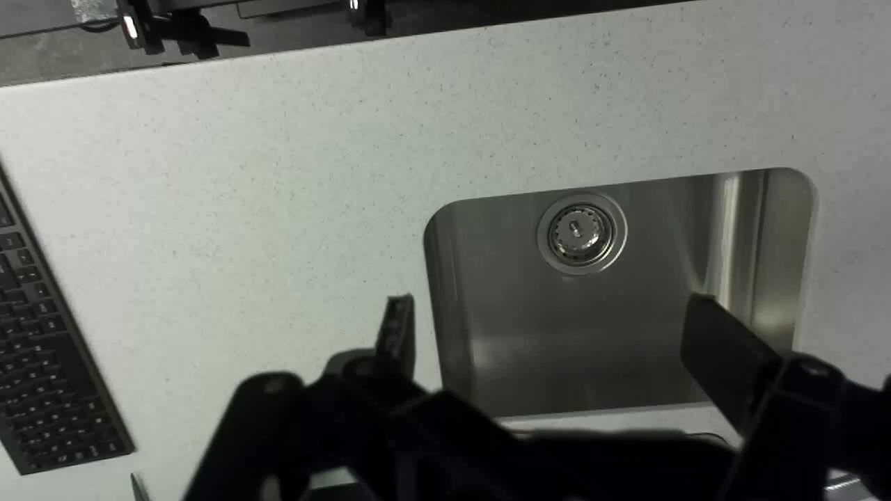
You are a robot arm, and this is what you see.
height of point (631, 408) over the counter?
0 millimeters.
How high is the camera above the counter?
478 millimeters.
